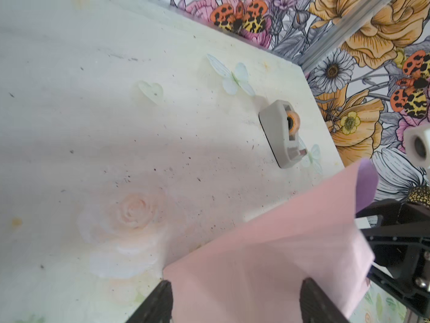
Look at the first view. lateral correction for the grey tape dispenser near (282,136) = 3.5 inches to the right
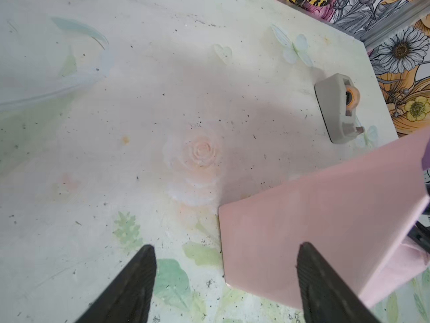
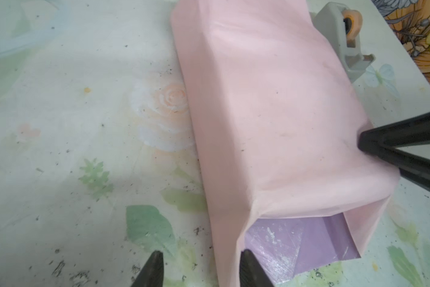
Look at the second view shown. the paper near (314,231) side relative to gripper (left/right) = Right
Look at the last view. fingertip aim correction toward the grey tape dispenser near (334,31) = 8.3 inches to the right, 3.8 inches up
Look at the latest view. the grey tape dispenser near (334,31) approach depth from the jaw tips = 11.7 inches
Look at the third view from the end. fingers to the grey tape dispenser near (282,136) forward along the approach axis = 12.4 inches
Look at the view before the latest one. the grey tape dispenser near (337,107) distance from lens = 16.1 inches
